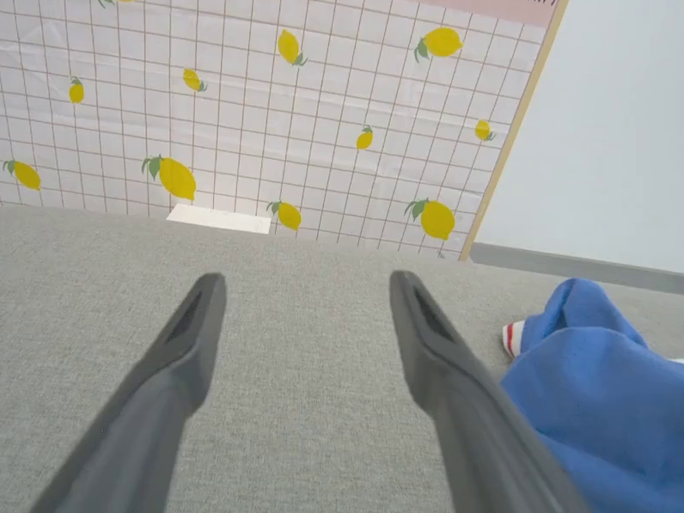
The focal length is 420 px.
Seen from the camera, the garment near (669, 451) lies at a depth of 18.2 centimeters.
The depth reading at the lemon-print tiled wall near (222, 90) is 71.8 centimeters.
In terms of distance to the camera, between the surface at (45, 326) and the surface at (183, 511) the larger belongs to the surface at (45, 326).
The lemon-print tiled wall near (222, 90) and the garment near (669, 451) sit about 73.6 centimeters from each other.
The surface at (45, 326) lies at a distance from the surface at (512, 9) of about 77.6 centimeters.
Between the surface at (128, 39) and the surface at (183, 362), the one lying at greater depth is the surface at (128, 39).
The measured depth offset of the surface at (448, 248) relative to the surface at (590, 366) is 69.4 centimeters.
